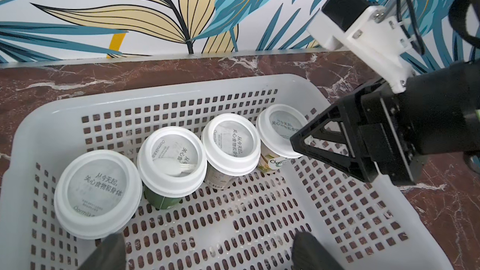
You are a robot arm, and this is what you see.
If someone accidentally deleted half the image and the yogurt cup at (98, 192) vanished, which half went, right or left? Left
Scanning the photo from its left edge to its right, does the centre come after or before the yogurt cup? After
